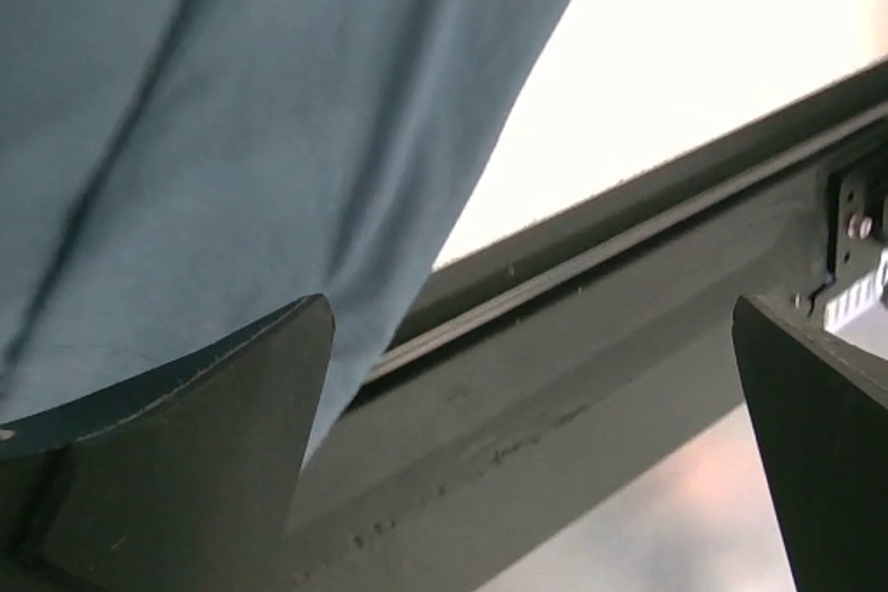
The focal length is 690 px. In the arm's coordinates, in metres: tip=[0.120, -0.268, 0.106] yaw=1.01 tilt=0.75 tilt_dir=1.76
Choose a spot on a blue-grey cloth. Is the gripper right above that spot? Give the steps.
Blue-grey cloth: at (267, 20)
Going straight down, the gripper lands at: (368, 188)
Gap right in the picture ~ -0.025 m
Gap up in the picture ~ 0.055 m
Picture right, in the arm's axes = (cos(yaw), sin(yaw)) = (cos(1.01), sin(1.01)) = (0.532, 0.847)
Picture up, in the arm's axes = (-sin(yaw), cos(yaw)) = (-0.847, 0.532)
Move = gap right * picture right + gap up * picture up = -0.025 * (0.532, 0.847) + 0.055 * (-0.847, 0.532) = (-0.060, 0.008) m
Target = tip + move = (0.120, -0.268) + (-0.060, 0.008) = (0.060, -0.260) m
Length of the move = sqrt((-0.060)**2 + 0.008**2) = 0.061 m
Lined up (within 0.02 m)? 0.061 >= 0.02, so no
